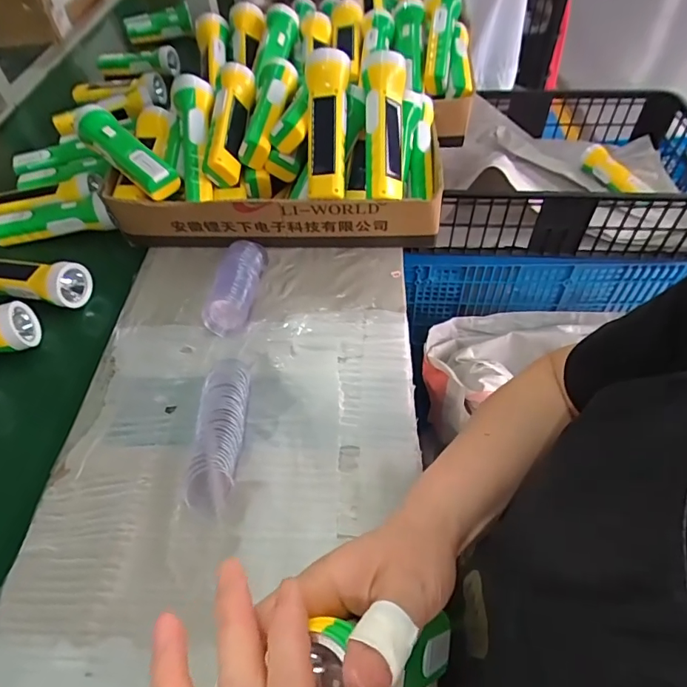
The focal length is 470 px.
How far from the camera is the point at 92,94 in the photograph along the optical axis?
0.865m

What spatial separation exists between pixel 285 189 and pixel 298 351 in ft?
0.727

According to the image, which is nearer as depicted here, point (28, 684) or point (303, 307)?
point (28, 684)

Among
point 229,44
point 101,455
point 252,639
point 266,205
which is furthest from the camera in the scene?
point 229,44

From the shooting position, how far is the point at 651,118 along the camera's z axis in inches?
40.08

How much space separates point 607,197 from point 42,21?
4.116ft

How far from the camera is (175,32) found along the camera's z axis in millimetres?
1039

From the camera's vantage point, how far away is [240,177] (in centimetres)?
58.0

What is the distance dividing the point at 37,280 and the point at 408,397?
0.456 m

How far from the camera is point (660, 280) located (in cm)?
90.9

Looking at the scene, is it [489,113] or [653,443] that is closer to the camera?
[653,443]

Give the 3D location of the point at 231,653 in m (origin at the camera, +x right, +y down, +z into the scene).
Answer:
(-0.045, 0.123, 0.186)

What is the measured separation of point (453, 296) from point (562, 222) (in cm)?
25.1

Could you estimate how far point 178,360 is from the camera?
51.0cm

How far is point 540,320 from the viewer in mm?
905

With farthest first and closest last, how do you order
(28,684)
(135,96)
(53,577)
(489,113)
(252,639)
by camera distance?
(489,113), (135,96), (53,577), (28,684), (252,639)

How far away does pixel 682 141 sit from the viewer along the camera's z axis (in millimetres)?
968

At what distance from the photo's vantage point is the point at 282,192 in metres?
0.596

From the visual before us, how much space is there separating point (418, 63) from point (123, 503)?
27.01 inches

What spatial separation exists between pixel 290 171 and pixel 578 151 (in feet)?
2.534

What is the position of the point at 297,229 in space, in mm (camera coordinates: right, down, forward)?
(-57, -141, 578)

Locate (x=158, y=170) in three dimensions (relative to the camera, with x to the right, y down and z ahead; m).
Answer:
(-0.215, -0.201, 0.544)

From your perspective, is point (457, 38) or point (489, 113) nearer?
point (457, 38)
